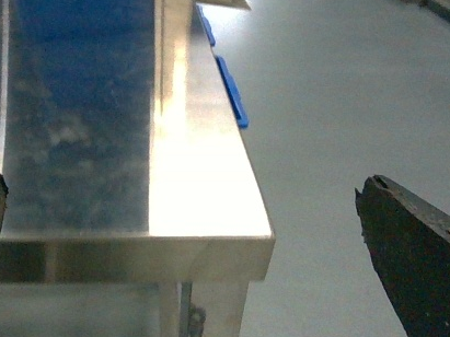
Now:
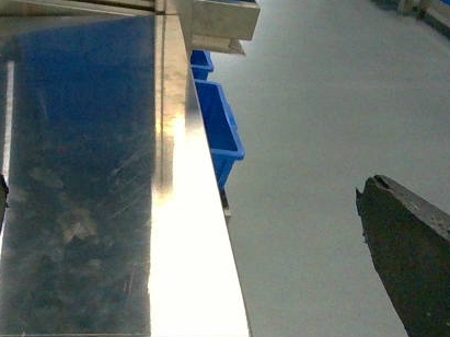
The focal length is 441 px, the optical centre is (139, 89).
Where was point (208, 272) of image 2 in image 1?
[219, 173]
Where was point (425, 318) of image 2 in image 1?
on the gripper
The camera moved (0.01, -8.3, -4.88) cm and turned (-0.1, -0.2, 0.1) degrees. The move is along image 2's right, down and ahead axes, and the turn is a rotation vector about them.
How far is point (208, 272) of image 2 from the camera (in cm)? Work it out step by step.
Same point in image 1: (219, 173)
Lens distortion: small
With the camera's turn undone = (219, 173) rotated by (0.1, 0.2, -0.1) degrees = (221, 172)
Disparity in y = 172 - 272 = -100 px
Pixels from centre = 172 - 89 = 83 px
Depth = (focal length * move down - pixels from centre * move ahead) / disparity = (441 * (-8.3) - 83 * (-4.88)) / (-100) = (-3660.3 - (-405.04)) / (-100) = -3255.26 / (-100) = 32.6 cm
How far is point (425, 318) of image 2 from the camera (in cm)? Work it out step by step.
Same point in image 1: it moves with the camera, so can't triangulate
Depth: about 8.0 cm
